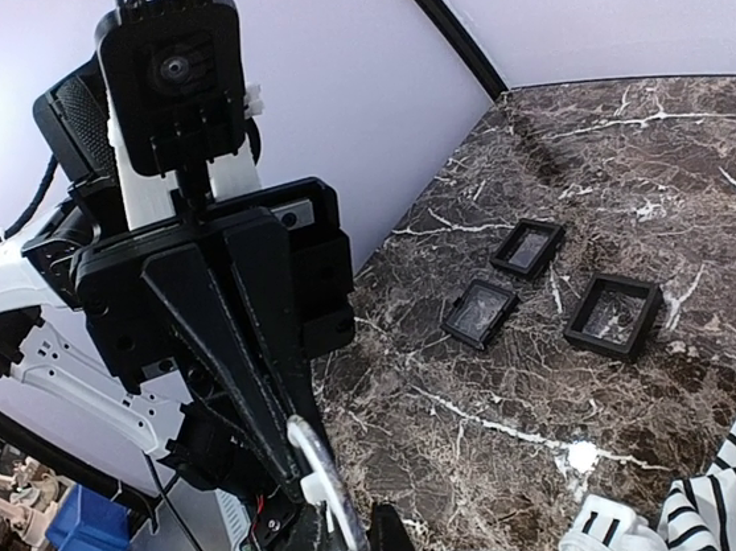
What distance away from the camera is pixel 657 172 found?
0.412 metres

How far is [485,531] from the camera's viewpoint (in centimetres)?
31.2

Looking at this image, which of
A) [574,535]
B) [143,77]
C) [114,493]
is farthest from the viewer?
[114,493]

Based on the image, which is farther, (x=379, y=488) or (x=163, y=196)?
(x=379, y=488)

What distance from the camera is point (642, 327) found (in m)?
0.315

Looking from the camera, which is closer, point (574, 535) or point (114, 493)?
point (574, 535)

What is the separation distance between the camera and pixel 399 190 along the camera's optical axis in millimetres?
754

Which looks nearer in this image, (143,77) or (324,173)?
(143,77)

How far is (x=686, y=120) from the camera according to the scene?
418 millimetres

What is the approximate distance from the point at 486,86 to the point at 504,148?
22.9cm

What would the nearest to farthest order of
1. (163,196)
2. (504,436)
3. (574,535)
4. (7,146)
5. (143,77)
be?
(143,77) < (163,196) < (574,535) < (504,436) < (7,146)

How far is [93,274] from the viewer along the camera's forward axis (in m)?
0.124

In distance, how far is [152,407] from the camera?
433 mm

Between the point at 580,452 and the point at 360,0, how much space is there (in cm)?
72.3

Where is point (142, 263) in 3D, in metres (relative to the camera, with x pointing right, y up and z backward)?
(-0.071, 0.004, -0.131)

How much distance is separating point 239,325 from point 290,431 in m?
0.036

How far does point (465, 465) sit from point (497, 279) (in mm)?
212

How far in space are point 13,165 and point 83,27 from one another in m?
0.218

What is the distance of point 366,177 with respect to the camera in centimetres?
72.4

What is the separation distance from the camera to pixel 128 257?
0.426ft

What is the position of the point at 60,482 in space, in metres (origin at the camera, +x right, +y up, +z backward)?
(-1.576, -1.056, -1.774)

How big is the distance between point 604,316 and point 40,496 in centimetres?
256.1

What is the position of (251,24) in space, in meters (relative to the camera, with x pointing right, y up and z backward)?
(-0.171, 0.380, -0.596)
